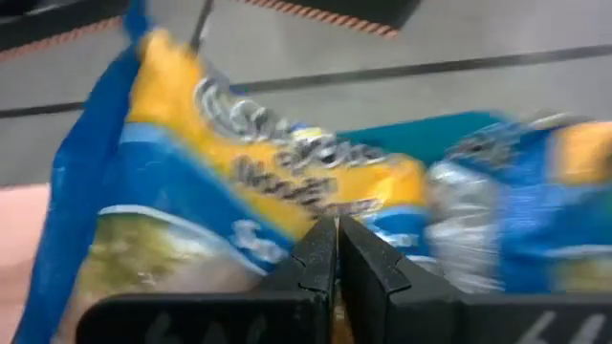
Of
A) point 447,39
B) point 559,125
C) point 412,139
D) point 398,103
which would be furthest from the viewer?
point 447,39

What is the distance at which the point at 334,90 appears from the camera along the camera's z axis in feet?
4.821

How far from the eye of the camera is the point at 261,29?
182.9 centimetres

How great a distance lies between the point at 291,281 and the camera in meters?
0.062

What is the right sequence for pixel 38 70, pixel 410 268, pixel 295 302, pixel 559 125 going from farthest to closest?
pixel 38 70 > pixel 559 125 > pixel 410 268 > pixel 295 302

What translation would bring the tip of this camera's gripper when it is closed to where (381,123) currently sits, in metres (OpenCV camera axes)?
(0.299, -0.239, 1.214)

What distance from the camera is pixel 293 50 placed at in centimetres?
168.1

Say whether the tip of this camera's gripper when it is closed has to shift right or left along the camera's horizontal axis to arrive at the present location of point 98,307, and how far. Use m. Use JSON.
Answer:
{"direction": "left", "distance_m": 0.034}

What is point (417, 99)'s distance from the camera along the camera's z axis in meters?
1.374

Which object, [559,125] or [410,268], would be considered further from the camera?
[559,125]

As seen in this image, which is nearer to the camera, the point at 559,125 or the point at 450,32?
the point at 559,125

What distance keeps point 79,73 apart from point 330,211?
2.240m

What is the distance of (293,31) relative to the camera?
1.785 m

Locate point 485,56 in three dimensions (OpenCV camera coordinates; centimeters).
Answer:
(85.5, -57.3, 148.7)

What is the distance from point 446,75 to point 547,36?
0.589 m

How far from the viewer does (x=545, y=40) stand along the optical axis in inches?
59.40

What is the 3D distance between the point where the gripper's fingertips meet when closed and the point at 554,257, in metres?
0.062

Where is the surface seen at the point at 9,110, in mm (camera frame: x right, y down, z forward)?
(-1640, -355, 1680)

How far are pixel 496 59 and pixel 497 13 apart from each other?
404 mm

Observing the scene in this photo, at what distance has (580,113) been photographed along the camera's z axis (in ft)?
4.092

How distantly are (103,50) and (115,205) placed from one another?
231.4 cm

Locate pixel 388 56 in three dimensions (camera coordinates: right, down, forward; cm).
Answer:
(40.3, -59.6, 155.5)

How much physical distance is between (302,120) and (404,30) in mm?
821

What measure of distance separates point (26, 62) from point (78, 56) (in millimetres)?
357

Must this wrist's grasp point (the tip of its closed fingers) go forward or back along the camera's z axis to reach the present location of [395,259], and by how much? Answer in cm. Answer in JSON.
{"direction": "back", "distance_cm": 3.8}

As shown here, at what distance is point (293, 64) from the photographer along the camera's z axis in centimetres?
161.3

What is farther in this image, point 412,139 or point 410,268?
point 412,139
